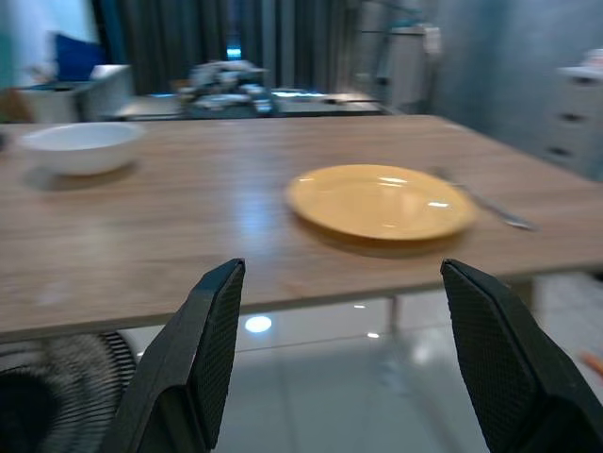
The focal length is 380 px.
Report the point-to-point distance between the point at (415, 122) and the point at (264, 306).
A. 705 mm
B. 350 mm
A

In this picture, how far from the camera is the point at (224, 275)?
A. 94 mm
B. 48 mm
A

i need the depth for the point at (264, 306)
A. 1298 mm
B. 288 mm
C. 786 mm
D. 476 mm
B

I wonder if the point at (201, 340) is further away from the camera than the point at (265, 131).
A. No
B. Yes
A

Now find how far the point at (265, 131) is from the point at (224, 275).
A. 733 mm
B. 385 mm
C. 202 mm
A

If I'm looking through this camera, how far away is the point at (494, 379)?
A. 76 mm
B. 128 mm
A

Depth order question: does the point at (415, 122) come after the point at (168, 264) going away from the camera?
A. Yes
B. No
A

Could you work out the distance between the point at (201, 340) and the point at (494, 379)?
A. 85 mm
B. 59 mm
B

